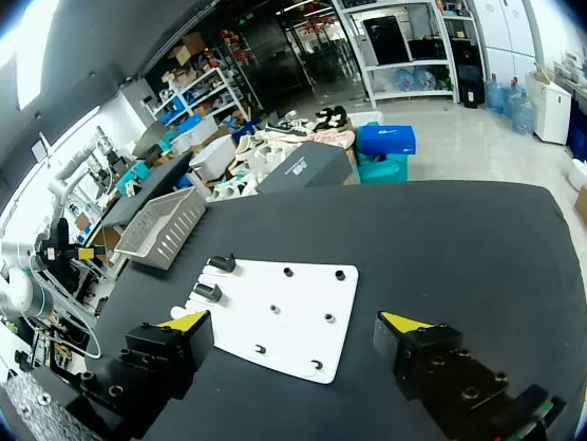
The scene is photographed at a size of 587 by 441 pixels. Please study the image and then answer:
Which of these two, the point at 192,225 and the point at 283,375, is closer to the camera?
the point at 283,375

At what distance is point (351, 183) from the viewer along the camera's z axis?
94.6 cm

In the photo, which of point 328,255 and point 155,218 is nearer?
point 328,255

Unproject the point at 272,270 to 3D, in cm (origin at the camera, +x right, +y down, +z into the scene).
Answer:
(-3.3, 7.8, 34.5)

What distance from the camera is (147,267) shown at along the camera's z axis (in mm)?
558

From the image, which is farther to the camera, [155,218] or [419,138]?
[419,138]

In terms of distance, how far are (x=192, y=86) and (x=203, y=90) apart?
0.235 metres

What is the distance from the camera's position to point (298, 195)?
47.6cm

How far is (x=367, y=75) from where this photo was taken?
91.76 inches

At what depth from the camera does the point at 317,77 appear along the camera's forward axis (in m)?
3.945

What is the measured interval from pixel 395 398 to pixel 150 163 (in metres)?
4.013

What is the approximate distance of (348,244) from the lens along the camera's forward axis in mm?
330

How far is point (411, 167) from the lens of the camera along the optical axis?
1508mm

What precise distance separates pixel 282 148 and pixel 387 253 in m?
0.884

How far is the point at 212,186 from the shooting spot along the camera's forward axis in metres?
1.781

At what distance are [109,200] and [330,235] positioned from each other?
335.9 cm

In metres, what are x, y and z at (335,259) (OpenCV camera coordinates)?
(0.062, 0.058, 0.322)
